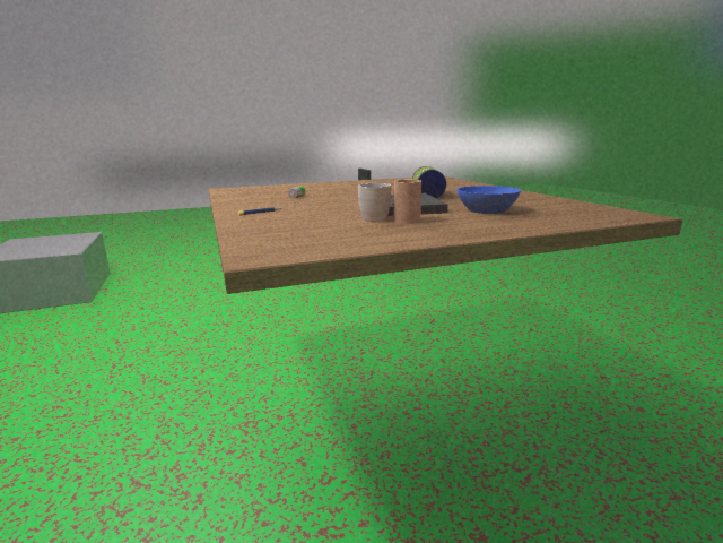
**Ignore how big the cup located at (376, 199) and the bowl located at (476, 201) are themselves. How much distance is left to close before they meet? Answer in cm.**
15.0

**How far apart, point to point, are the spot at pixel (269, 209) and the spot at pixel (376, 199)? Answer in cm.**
25.6

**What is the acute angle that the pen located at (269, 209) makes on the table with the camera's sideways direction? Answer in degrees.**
33

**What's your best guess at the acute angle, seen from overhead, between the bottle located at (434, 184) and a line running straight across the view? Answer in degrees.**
90

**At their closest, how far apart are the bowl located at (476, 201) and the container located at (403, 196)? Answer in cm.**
10.7

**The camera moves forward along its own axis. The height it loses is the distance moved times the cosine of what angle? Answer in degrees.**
72

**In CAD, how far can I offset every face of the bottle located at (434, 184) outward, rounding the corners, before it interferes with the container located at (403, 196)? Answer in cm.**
22.7

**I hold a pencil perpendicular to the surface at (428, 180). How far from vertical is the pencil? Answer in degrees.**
90

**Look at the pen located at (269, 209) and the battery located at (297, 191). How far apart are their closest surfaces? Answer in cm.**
15.7

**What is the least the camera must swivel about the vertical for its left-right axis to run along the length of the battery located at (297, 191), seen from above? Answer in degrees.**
72

